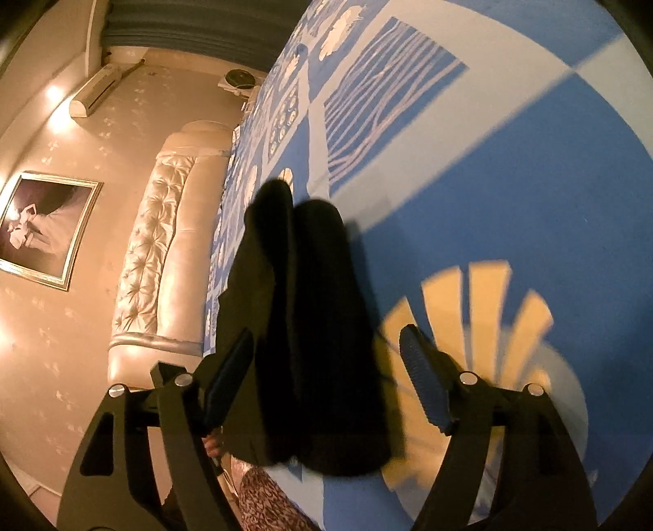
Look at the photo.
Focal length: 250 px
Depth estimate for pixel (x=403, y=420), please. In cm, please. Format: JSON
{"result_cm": 10.8}

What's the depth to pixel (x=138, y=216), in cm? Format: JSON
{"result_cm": 124.5}

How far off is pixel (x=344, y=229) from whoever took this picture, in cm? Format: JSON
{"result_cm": 16.9}

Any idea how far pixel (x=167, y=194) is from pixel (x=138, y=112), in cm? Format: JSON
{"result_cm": 134.3}

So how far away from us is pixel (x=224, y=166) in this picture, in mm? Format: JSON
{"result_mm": 1477}

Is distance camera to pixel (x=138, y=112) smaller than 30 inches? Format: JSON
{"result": false}

